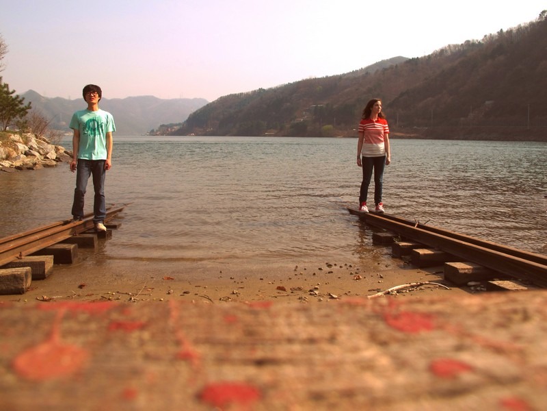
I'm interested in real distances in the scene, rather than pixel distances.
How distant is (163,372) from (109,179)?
18.6 metres

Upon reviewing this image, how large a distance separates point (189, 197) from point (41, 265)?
23.8 ft

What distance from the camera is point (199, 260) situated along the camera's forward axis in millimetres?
5531

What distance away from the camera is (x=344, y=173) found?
20.6 metres

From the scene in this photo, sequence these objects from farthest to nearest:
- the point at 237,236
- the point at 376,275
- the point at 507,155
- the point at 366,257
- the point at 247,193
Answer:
the point at 507,155 → the point at 247,193 → the point at 237,236 → the point at 366,257 → the point at 376,275

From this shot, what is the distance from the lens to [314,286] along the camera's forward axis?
14.5 feet

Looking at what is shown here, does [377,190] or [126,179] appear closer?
[377,190]

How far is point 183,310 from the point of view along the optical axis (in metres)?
1.07

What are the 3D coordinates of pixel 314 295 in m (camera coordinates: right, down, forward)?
(0.41, 0.89, 4.10)

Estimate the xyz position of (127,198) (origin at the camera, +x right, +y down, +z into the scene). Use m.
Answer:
(-4.23, -0.21, 12.05)

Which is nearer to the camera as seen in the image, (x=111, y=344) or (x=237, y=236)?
(x=111, y=344)

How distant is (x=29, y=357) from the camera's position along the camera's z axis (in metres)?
0.85

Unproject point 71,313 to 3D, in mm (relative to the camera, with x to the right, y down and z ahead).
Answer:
(-499, 266, 1027)

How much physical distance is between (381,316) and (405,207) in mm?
9542

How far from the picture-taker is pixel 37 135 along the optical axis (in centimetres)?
3884

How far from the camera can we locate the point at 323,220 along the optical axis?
27.7 ft

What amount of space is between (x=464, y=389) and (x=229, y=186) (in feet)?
46.7

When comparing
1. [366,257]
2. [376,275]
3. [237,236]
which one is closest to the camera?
[376,275]

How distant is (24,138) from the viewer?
31.6 meters

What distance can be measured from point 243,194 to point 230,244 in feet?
20.7

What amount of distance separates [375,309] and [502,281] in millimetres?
3274

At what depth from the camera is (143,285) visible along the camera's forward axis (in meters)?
4.48

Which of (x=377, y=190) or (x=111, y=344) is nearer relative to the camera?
(x=111, y=344)
